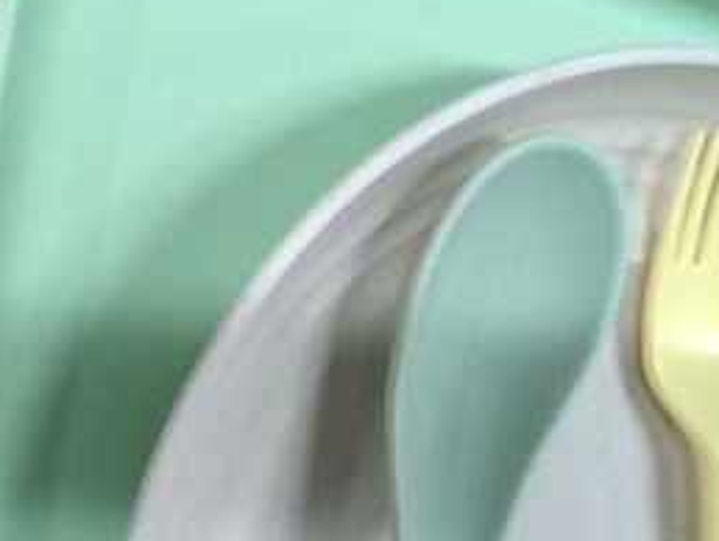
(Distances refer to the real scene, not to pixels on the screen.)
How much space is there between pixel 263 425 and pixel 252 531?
1.6cm

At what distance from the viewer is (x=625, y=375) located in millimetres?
186

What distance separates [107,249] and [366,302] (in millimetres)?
40

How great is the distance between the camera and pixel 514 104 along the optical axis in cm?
16.2

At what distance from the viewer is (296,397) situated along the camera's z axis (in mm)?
163

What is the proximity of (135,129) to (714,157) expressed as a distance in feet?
0.297

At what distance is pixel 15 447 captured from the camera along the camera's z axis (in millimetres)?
155

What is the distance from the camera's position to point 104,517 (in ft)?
0.530

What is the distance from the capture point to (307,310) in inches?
6.35

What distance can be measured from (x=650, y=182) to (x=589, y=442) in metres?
0.043

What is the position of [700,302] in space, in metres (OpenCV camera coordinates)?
(0.053, 0.005, 0.183)

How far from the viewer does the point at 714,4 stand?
21.8 cm

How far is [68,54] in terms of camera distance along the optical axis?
16.0 centimetres

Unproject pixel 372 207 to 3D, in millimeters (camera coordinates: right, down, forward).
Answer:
(1, -9, 158)

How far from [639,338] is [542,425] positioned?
2.5 centimetres

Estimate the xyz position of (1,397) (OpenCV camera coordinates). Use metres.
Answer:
(-0.053, 0.019, 0.154)

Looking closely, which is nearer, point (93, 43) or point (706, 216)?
point (93, 43)

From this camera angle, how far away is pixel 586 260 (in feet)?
0.567

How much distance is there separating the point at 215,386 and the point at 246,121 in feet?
0.149

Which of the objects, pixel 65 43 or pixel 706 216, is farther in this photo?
pixel 706 216
